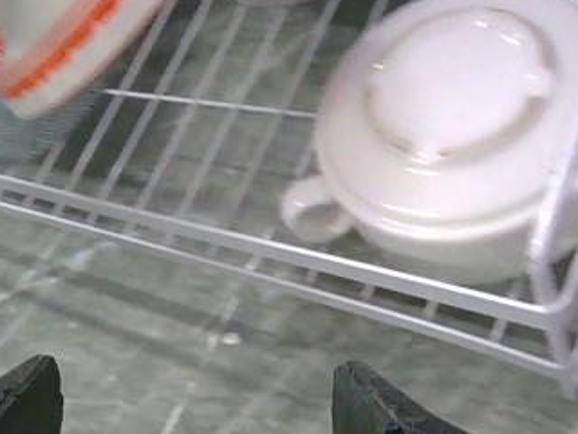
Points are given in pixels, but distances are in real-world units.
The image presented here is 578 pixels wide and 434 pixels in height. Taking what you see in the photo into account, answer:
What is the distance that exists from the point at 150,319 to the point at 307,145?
0.413ft

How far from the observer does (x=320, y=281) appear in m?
0.348

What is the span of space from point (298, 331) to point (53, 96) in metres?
0.171

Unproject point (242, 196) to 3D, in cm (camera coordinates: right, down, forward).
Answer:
(-2.6, -1.1, 39.0)

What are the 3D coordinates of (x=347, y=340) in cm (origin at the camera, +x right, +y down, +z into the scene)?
(2.7, 5.7, 32.7)

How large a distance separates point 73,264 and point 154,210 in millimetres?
61

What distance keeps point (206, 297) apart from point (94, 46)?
0.187m

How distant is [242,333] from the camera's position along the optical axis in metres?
0.350

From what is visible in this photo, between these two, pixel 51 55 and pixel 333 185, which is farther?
pixel 333 185

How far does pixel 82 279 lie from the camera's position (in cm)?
40.9

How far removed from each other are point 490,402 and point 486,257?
0.080 meters

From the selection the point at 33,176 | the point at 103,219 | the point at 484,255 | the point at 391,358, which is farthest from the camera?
the point at 33,176

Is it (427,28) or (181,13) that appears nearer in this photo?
(427,28)

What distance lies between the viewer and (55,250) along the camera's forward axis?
429 millimetres

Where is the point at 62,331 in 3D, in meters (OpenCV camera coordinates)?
(-0.131, 0.066, 0.397)

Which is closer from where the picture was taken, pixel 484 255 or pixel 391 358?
pixel 484 255

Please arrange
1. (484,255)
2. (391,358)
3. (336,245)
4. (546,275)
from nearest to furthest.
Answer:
(546,275) → (484,255) → (391,358) → (336,245)

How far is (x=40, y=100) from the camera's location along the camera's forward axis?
22.1 cm

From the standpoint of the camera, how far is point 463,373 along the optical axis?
301 millimetres

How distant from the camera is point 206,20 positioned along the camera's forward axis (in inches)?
18.45

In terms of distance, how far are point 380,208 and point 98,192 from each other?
241 mm

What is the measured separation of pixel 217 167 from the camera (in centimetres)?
40.7

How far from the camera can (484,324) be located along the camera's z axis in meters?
0.307
